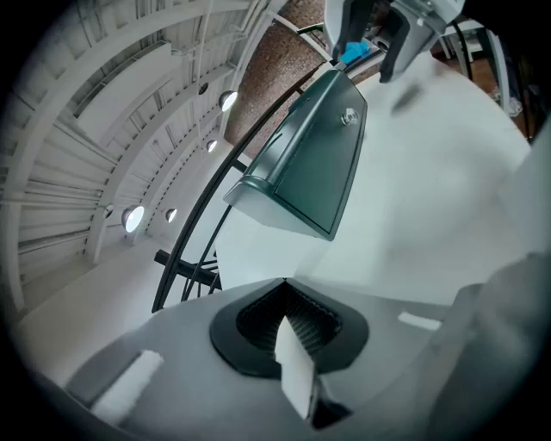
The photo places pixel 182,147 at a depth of 10.3 feet.
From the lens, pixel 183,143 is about 10.3 feet away.
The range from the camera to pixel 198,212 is 2.8 feet.
